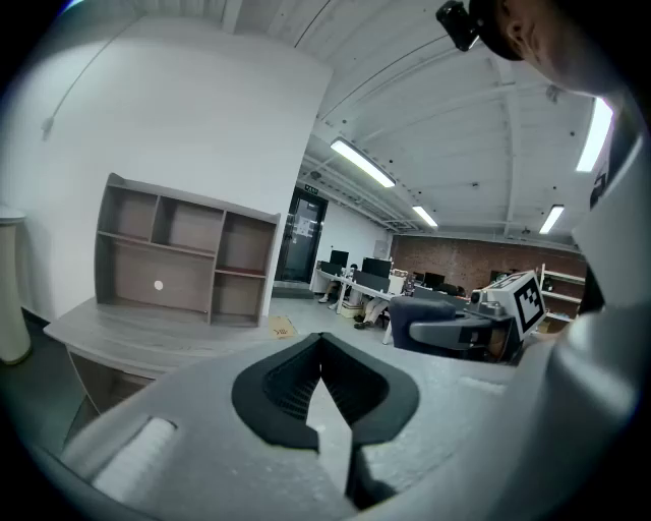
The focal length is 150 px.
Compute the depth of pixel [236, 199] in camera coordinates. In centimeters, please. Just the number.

73.3

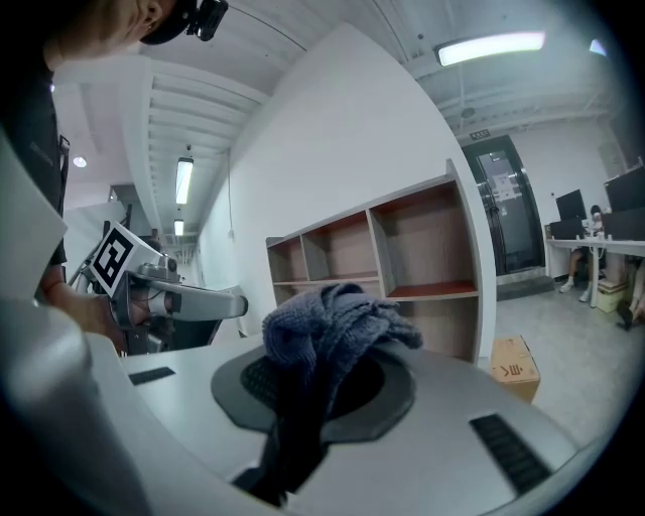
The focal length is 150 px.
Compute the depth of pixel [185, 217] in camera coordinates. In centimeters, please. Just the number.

310.1

